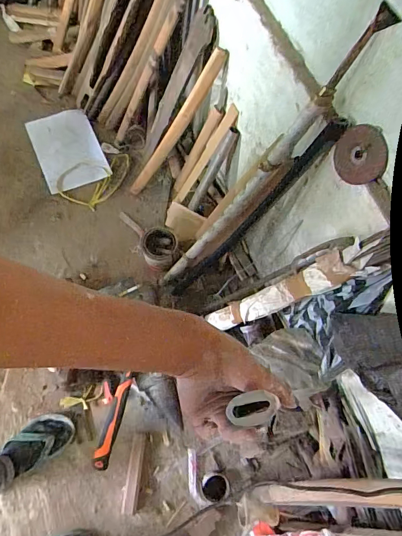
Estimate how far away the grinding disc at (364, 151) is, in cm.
66.2
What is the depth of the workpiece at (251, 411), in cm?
31.1
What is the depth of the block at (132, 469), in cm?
98.7
